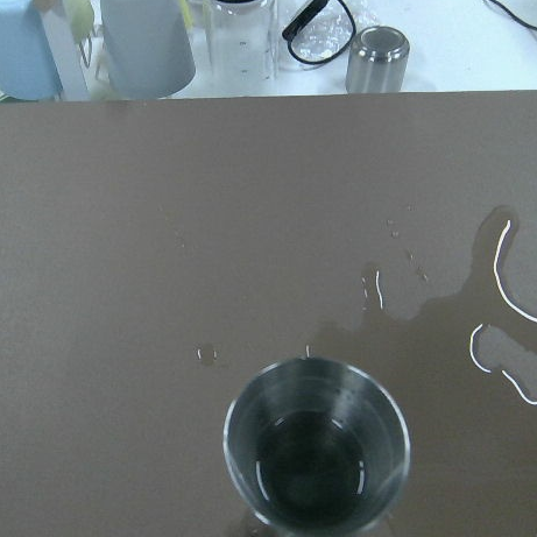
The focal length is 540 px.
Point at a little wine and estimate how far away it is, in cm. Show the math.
Position in the image: (316, 460)
Endpoints: (258, 476), (364, 460)
Size in the image = sqrt((364 - 258)^2 + (476 - 460)^2) = 107 px
Real size: about 3.2 cm
Depth = focal length * real size / size in the image = 540 * 3.2 / 107 = 16.1 cm
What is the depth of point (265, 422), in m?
0.16
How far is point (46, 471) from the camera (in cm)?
25.4
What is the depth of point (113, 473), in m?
0.25
